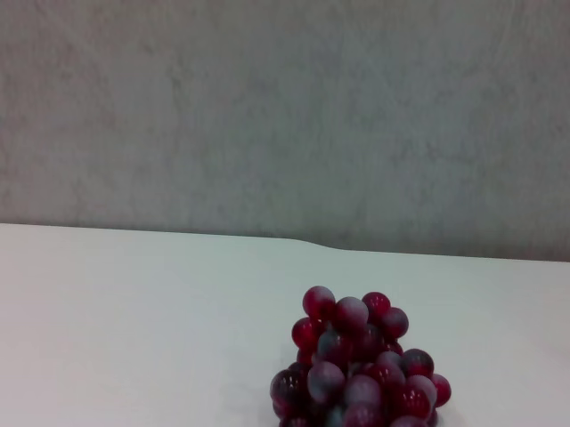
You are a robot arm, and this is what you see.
- Where in the image do you see a grape, and how far from the camera (in millimeters)?
- 361,368, 278 millimetres
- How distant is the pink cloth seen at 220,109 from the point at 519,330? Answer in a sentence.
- This photo doesn't show any pink cloth.
